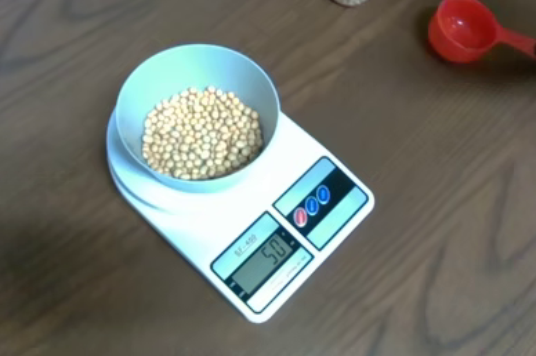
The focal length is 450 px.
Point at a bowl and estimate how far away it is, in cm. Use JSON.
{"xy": [195, 65], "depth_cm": 35.5}
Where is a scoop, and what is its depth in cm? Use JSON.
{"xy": [467, 31], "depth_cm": 44.9}
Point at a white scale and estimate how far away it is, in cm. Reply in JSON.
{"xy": [256, 233], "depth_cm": 36.5}
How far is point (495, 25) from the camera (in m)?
0.435
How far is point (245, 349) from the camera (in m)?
0.354
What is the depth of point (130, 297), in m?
0.363
